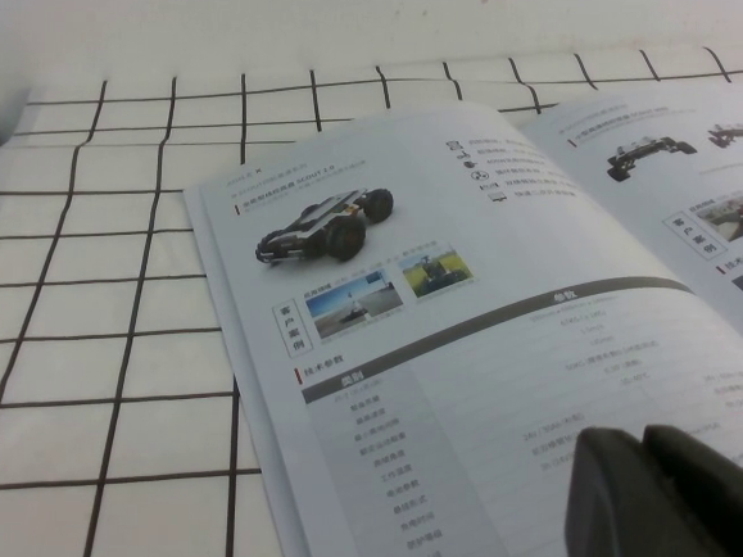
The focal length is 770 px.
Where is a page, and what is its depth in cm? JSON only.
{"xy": [436, 345], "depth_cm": 32.2}
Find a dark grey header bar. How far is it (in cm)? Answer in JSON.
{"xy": [596, 288], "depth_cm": 33.5}
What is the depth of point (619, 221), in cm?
41.3
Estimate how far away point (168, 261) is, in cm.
40.6
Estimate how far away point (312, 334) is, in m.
0.346
